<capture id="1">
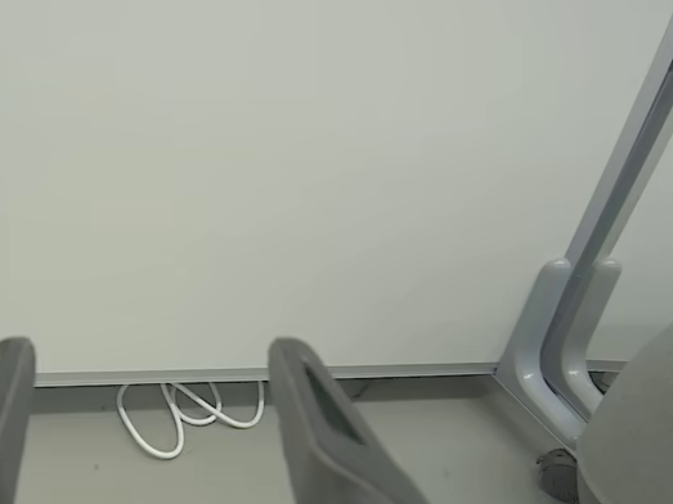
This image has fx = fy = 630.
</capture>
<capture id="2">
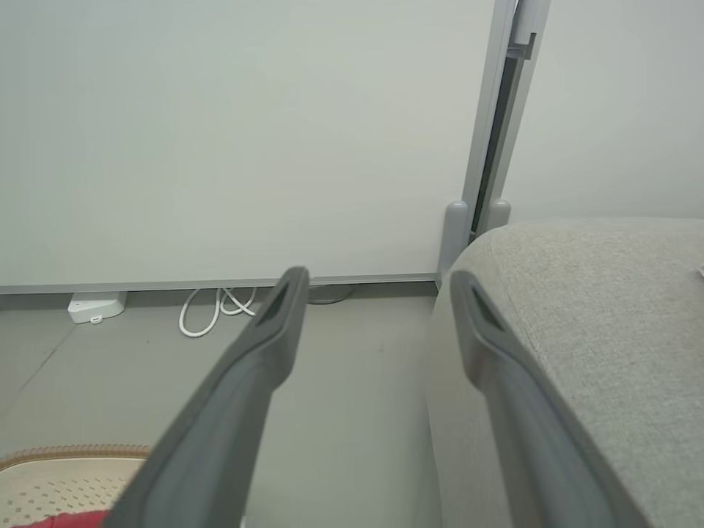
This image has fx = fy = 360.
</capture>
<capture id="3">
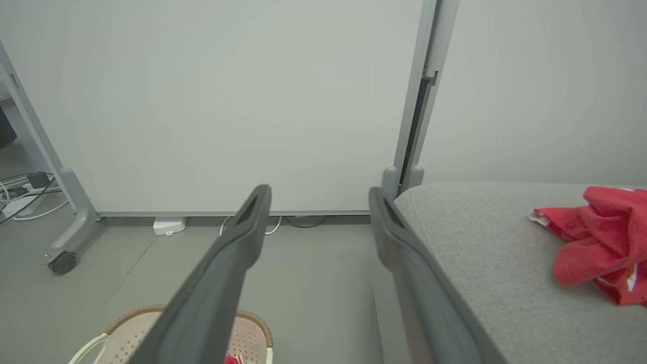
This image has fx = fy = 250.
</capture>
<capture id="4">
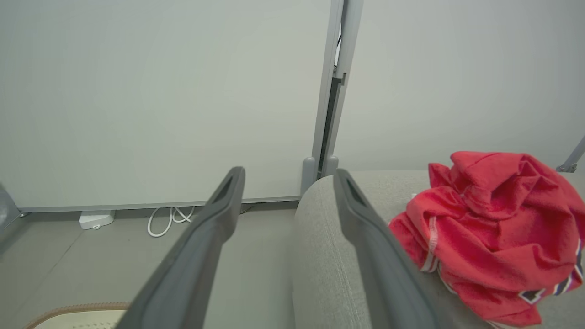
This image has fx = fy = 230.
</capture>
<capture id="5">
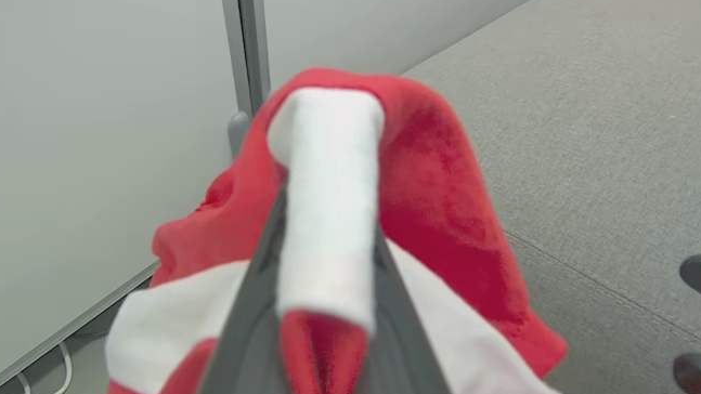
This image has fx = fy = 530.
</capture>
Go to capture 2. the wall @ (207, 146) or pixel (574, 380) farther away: The wall @ (207, 146).
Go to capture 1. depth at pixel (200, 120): 24.0 inches.
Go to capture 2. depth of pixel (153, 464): 2.2 inches.
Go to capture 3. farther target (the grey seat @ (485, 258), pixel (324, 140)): Pixel (324, 140).
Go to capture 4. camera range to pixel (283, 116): 24.7 inches.
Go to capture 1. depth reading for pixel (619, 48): 29.8 inches.
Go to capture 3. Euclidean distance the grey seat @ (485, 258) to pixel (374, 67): 17.9 inches.
